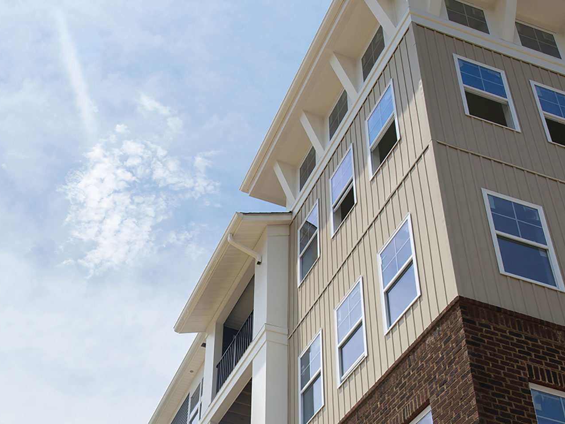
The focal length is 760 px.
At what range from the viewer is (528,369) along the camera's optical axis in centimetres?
1077

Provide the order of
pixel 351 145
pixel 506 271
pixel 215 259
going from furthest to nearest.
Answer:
pixel 215 259, pixel 351 145, pixel 506 271

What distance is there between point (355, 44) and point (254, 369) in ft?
26.9

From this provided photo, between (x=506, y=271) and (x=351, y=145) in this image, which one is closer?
(x=506, y=271)

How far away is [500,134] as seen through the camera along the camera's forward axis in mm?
14179

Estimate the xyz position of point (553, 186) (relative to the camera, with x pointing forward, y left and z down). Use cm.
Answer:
(1367, -494, -47)

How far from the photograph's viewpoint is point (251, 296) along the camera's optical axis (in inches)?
879

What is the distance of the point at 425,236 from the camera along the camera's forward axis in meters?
12.6

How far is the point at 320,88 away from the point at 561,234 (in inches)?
331

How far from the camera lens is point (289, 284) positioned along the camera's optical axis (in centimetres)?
1911

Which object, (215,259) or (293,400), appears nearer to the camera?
(293,400)

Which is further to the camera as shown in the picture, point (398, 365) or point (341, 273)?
point (341, 273)

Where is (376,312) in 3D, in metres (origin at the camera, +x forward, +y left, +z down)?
(13.69, -1.70, 1.82)

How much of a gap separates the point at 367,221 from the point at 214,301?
8803 mm

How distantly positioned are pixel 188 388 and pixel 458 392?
1821 cm

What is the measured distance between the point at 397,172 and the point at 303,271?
196 inches

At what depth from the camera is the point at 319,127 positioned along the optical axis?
19.7 meters

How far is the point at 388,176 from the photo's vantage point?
14.8 meters

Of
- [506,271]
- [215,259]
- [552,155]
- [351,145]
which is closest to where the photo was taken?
[506,271]

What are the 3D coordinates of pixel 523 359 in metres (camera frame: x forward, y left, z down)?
(10.85, -3.48, 2.14)

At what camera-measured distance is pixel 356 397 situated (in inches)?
536

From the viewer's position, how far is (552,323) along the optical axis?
450 inches

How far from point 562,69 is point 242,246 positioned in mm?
9121
